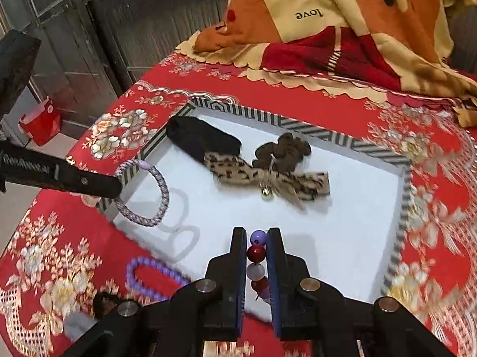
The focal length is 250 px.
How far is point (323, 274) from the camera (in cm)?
23.4
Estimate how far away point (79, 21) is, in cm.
87.2
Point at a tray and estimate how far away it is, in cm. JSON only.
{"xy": [347, 235], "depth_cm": 25.7}
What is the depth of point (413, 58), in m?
0.370
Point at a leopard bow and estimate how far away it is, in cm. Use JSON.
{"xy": [233, 170], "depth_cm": 30.2}
